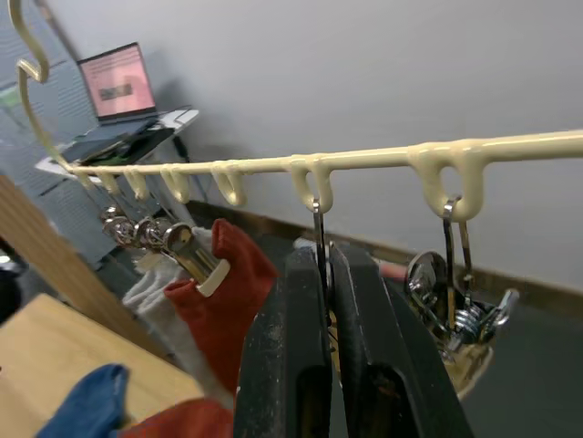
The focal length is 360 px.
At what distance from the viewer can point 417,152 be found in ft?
0.277

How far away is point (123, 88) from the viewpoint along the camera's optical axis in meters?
1.225

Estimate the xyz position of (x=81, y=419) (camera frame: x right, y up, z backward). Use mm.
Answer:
(-207, -199, -346)

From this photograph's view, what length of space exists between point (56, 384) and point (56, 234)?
0.179 metres

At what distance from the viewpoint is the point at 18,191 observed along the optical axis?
414mm

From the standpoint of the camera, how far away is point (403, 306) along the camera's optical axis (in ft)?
0.233

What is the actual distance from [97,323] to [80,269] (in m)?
0.076

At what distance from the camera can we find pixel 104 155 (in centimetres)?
105.9

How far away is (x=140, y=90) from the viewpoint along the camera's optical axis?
1188 millimetres

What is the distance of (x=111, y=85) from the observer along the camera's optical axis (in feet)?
4.097

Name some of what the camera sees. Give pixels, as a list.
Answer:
- clip (318, 233)

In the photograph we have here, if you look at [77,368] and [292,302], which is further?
[77,368]

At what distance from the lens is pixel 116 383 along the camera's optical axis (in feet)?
1.205

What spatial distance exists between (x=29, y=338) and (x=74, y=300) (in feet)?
0.253

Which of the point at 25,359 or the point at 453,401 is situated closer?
the point at 453,401

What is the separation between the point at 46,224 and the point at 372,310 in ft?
1.606

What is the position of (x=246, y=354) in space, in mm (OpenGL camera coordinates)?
(-8, -25, -64)
